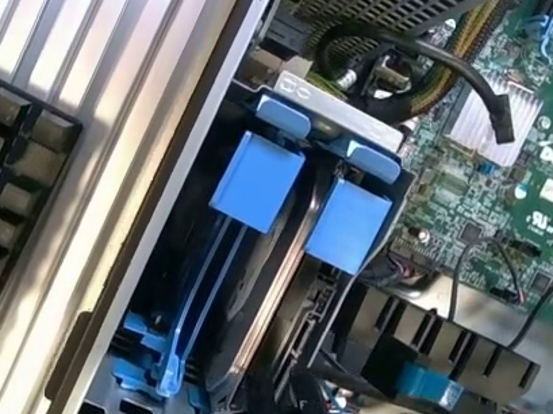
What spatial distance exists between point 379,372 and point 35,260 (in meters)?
0.224

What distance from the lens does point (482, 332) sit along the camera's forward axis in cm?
35.2

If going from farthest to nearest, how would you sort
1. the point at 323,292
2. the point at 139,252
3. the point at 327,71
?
the point at 327,71, the point at 323,292, the point at 139,252

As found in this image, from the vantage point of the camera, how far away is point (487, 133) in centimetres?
30.9

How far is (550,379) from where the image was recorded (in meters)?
0.361

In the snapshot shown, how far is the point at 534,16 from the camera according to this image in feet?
1.020

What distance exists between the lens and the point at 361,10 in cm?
22.4

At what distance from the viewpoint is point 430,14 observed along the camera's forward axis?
0.203m

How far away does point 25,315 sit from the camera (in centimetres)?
29.8

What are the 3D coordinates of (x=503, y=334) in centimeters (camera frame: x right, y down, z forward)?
(14.7, 8.3, 35.2)

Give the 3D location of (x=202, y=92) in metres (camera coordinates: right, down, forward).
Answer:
(-0.020, -0.031, 0.145)

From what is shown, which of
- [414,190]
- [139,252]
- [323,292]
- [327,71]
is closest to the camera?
[139,252]

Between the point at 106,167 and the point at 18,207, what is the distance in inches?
2.24

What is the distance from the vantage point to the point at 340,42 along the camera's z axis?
0.273 metres

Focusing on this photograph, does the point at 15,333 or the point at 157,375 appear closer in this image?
the point at 157,375

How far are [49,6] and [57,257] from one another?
0.142 metres

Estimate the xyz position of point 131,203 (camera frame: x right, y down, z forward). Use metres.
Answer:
(-0.084, -0.002, 0.305)

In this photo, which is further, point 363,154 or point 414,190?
point 414,190

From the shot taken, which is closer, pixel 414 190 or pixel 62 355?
pixel 62 355

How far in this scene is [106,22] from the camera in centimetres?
29.8

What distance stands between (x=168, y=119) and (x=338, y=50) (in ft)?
0.336

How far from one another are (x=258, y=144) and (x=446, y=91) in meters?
0.115

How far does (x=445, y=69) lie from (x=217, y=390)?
0.163m
